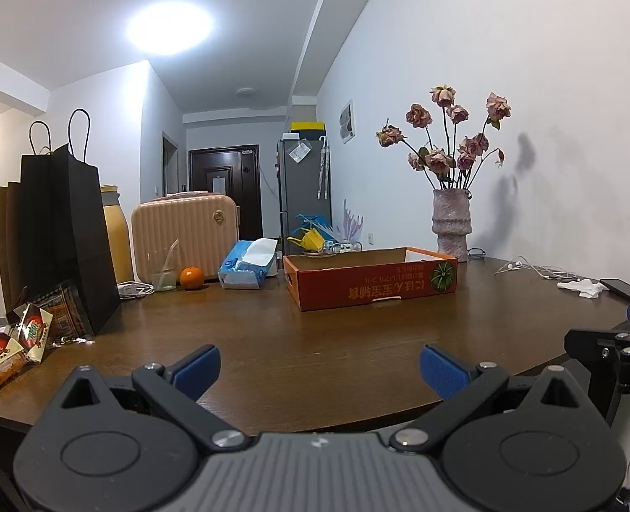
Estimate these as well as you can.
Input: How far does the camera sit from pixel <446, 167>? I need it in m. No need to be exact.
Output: Around 0.8 m
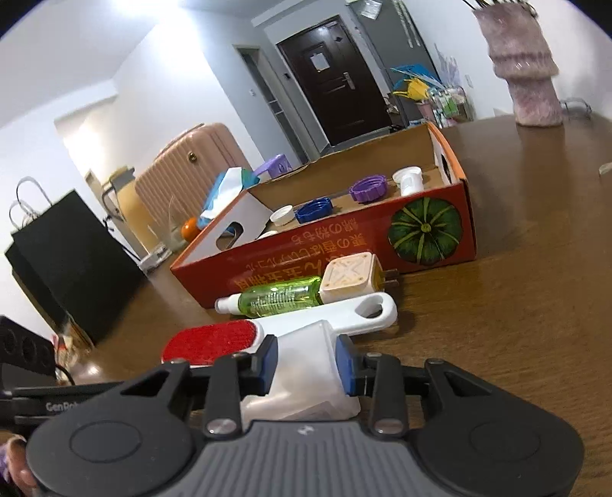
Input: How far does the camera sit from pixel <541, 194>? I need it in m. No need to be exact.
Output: Around 0.2 m
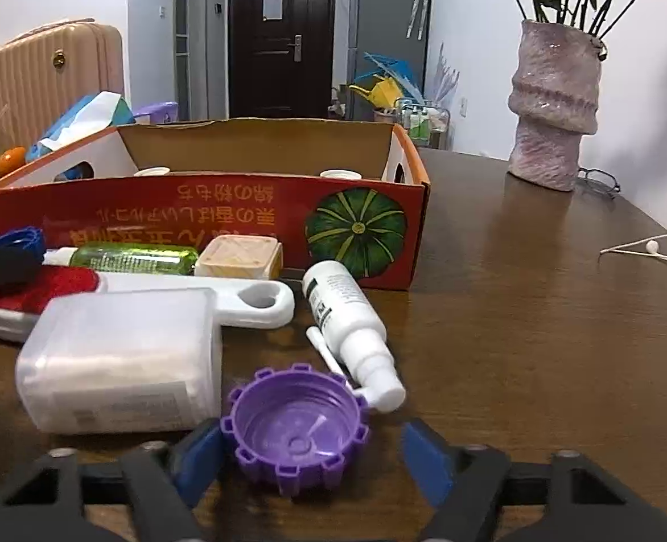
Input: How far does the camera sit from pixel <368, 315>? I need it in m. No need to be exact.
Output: Around 0.2 m
